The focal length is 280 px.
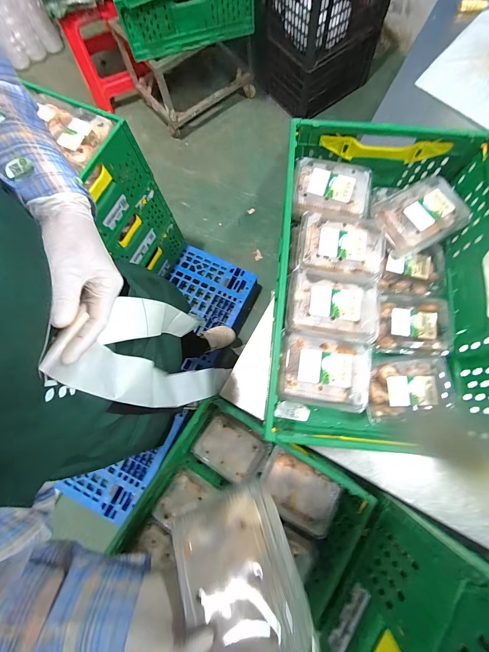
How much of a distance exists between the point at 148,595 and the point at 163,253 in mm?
1214

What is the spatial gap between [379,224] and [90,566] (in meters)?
0.71

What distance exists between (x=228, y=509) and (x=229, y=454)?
40.0 cm

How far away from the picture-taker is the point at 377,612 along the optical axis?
39.7 centimetres

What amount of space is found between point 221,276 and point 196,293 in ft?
0.51

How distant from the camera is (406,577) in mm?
390

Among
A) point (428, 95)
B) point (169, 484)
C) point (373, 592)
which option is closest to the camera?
point (373, 592)

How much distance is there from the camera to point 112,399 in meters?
0.33

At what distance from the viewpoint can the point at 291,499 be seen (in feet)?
1.96

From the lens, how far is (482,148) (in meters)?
0.53

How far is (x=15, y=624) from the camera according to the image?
11.50 inches

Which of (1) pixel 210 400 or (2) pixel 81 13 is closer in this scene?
(1) pixel 210 400

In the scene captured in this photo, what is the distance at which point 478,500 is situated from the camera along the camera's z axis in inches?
21.64

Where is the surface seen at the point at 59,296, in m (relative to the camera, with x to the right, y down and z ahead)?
(-0.160, -0.025, 0.257)

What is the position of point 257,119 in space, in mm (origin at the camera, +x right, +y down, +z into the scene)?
(102, -1333, 1815)

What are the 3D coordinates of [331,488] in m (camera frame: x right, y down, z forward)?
(0.192, 0.350, 0.586)

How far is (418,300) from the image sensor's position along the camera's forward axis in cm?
59.3

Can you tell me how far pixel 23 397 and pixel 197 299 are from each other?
1195 mm

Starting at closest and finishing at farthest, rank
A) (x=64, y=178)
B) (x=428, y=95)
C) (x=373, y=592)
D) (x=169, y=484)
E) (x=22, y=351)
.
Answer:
(x=22, y=351), (x=64, y=178), (x=373, y=592), (x=169, y=484), (x=428, y=95)

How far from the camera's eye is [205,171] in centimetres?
177.5

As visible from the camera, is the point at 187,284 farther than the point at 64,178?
Yes

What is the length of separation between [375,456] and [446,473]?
0.509ft
